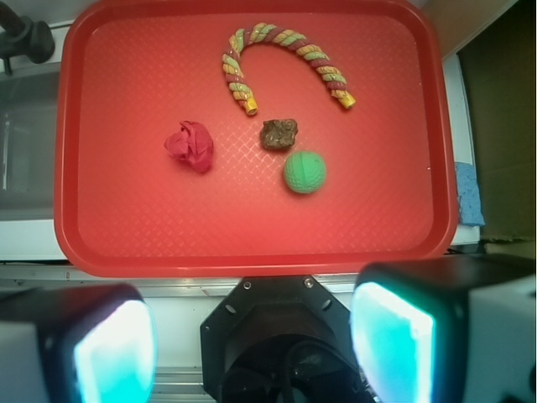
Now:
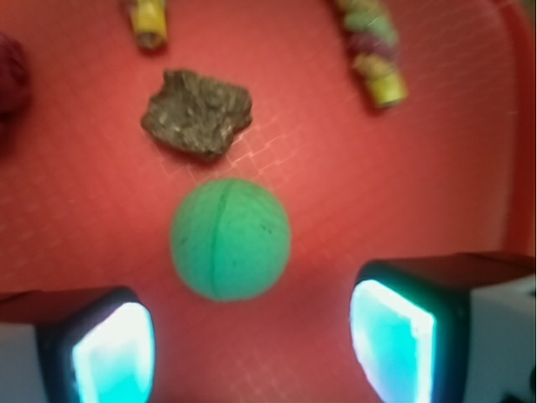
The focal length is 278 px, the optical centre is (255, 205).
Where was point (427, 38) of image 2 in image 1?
[362, 68]
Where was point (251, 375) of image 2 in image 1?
[327, 230]
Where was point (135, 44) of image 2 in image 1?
[246, 114]
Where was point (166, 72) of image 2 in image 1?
[264, 122]
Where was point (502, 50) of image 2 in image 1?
[406, 55]
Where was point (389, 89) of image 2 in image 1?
[349, 100]
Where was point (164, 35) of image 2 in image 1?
[257, 108]
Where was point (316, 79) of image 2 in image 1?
[318, 105]
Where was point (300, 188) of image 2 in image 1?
[324, 150]
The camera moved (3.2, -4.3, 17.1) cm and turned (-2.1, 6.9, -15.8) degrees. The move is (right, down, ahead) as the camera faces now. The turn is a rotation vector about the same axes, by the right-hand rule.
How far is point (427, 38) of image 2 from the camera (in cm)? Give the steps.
In image 1: (362, 68)
Lens distortion: too large to triangulate
Estimated depth: about 13.0 cm
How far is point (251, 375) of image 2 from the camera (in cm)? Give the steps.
In image 1: (327, 230)
Lens distortion: small
Without the rotation = (327, 230) rotated by (2.1, -6.9, 15.8) degrees = (285, 233)
Shift in y = 233 - 375 = -142 px
Pixels from centre = 233 - 205 = 28 px
Depth = (focal length * move down - pixels from centre * move ahead) / shift = (278 * (-4.3) - 28 * 17.1) / (-142) = (-1195.4 - 478.8) / (-142) = -1674.2 / (-142) = 11.8 cm
